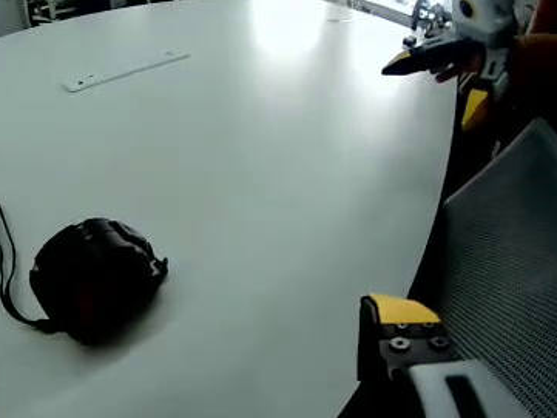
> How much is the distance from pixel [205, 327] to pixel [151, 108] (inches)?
13.9
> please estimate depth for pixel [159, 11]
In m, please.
0.955
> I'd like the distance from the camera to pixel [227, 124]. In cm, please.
45.3
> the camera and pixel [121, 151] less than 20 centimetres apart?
no
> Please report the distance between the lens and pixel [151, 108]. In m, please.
0.448
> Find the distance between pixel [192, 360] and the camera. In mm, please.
217
